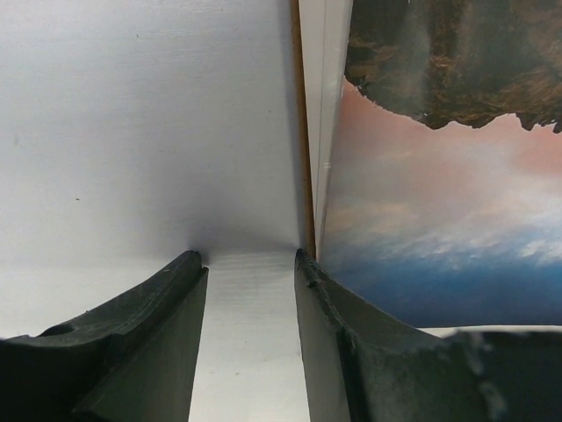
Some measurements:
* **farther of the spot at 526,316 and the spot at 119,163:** the spot at 526,316
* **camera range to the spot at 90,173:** 12.1 cm
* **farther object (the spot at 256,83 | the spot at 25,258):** the spot at 25,258
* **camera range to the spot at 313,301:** 9.7 cm
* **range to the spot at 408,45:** 9.9 cm
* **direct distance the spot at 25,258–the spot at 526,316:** 21.3 cm
